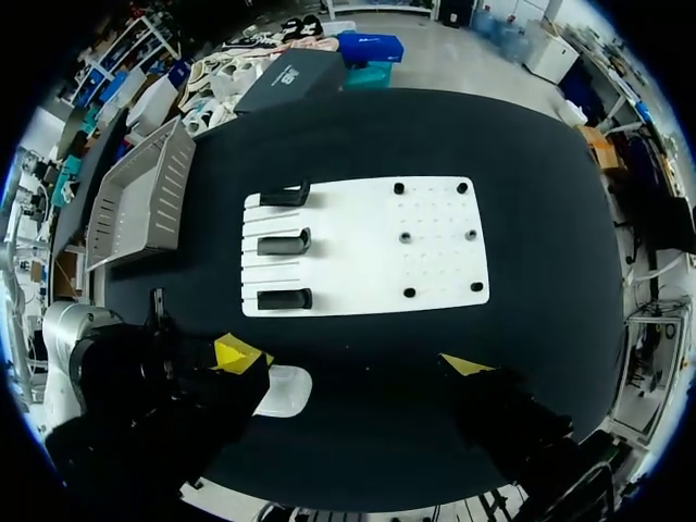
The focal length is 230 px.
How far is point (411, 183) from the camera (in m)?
0.255
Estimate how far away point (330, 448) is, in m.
0.243
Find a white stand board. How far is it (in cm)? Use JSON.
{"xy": [359, 266], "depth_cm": 25.2}
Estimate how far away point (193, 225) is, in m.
0.294
